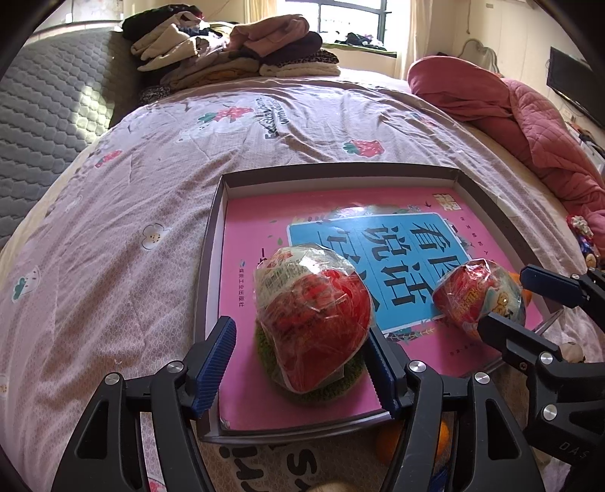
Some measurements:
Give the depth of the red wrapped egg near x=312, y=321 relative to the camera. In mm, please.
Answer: about 90 mm
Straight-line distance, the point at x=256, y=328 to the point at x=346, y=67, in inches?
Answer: about 114.8 in
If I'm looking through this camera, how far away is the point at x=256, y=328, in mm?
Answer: about 144 mm
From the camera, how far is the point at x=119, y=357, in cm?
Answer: about 12.3 cm
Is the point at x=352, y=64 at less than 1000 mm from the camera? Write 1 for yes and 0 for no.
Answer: 0
